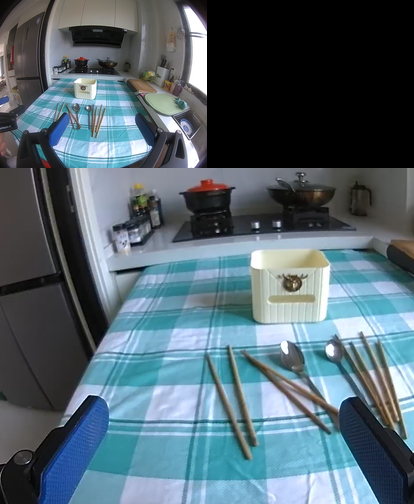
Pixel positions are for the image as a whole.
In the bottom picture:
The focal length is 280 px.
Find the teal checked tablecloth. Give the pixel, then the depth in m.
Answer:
(224,480), 0.302 m

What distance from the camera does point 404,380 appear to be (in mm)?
375

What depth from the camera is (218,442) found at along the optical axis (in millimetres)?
354

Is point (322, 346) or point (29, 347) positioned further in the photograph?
point (29, 347)

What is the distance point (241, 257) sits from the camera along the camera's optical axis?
936 millimetres

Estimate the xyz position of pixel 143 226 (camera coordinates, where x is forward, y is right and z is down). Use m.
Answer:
(1.130, -0.285, -0.481)

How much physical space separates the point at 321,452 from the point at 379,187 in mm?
1336

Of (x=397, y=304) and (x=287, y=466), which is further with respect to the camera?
(x=397, y=304)

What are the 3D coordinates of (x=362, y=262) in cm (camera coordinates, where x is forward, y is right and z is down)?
(80.3, 52.2, -24.3)

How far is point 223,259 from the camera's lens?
0.942m

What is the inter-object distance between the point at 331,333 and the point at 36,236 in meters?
1.040

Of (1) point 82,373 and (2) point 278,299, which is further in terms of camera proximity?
(1) point 82,373

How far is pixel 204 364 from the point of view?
0.496m

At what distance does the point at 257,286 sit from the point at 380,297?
1.143 ft

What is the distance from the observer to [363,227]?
0.998 metres

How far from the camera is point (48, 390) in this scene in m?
1.307

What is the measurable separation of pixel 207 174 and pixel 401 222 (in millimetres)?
1007

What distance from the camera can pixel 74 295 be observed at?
990 mm

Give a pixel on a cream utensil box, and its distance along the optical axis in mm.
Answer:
[288, 285], 519 mm
